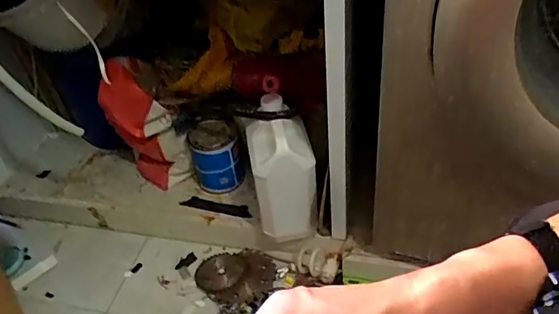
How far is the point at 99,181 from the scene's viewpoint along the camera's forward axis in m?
1.082

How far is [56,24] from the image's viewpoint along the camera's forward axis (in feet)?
3.024

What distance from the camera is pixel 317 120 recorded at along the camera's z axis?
0.994m

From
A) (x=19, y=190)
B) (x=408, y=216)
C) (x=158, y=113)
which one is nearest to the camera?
(x=408, y=216)

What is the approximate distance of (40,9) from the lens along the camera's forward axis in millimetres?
907

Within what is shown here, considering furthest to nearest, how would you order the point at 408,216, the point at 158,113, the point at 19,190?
the point at 19,190
the point at 158,113
the point at 408,216

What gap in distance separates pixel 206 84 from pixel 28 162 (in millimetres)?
469

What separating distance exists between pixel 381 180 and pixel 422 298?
16.04 inches

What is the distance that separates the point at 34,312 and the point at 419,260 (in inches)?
28.21

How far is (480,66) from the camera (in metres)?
0.650

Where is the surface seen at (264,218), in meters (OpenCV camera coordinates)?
(-0.026, 0.108, 0.841)

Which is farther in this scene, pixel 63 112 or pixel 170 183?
pixel 63 112

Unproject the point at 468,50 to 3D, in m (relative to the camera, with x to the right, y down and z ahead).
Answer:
(0.242, -0.137, 0.616)

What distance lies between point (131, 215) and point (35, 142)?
0.335 metres

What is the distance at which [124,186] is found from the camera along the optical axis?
1.041m

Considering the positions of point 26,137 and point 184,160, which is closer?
point 184,160

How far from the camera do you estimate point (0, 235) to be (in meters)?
1.053

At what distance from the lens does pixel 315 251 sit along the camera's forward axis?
890 mm

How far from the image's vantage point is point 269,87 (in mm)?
786

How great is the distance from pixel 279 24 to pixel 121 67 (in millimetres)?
309

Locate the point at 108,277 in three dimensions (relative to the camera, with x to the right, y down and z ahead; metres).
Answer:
(-0.338, 0.238, 0.947)

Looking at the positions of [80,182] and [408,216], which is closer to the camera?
[408,216]

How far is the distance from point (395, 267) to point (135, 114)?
22.46 inches
